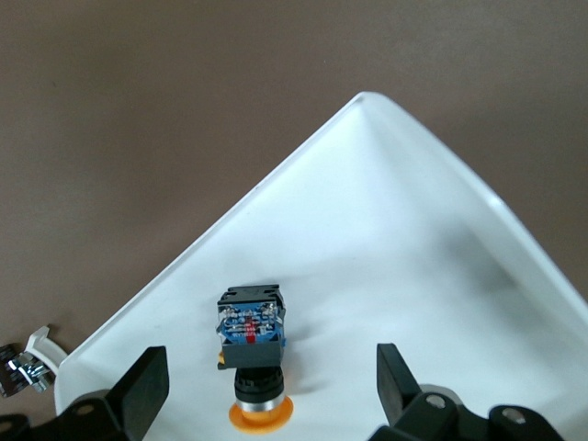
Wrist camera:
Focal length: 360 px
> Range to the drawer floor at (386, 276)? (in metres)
It's roughly 0.227 metres from the lens.
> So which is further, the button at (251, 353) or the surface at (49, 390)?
It's the surface at (49, 390).
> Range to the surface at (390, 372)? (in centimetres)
The surface at (390, 372) sits about 12.9 centimetres away.
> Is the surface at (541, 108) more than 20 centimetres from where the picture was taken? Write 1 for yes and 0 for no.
1
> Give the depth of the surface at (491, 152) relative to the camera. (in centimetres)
Looks like 40.4 centimetres.
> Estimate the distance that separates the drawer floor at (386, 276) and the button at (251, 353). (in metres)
That's roughly 0.096 metres.
